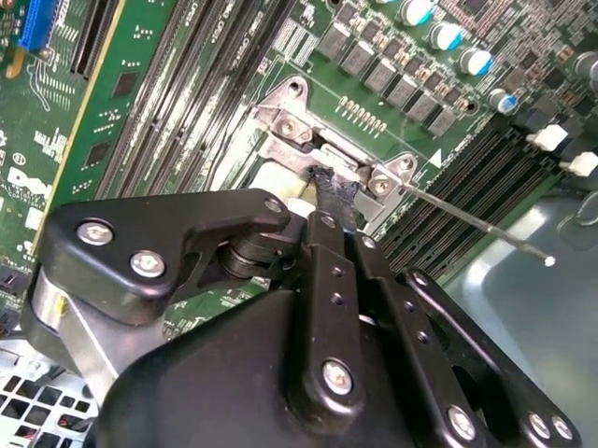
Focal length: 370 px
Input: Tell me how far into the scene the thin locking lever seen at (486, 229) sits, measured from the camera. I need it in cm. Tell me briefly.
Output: 11.4 cm or so.
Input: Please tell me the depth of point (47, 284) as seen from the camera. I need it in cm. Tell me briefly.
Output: It's about 7.0 cm away.
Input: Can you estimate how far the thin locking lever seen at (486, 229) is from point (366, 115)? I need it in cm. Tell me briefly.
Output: About 6.3 cm apart.
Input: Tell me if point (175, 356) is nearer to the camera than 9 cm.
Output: Yes.
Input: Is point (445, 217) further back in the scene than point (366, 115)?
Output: Yes.
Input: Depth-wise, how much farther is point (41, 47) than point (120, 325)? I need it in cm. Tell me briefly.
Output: I'd say 6.2 cm.
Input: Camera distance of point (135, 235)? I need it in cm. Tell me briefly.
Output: The depth is 7.4 cm.
